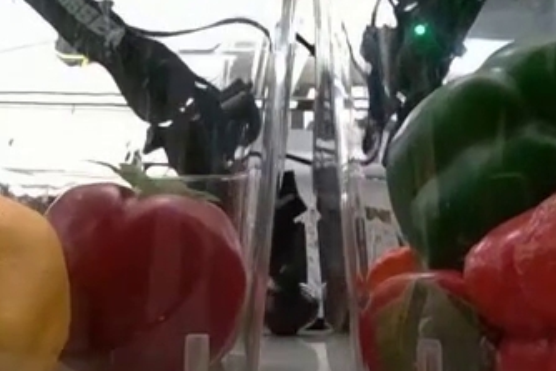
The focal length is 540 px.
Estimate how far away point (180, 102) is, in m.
0.542
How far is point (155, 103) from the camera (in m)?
0.535
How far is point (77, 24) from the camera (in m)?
0.512
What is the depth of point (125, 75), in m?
0.529
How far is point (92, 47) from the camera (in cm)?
52.7
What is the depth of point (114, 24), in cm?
52.7
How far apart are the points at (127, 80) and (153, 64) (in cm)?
3.1
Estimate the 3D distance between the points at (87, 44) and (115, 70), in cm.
3.6
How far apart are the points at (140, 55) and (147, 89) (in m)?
0.033
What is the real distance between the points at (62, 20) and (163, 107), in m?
0.123
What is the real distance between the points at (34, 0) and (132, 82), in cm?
11.6
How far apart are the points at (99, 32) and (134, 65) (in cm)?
4.6
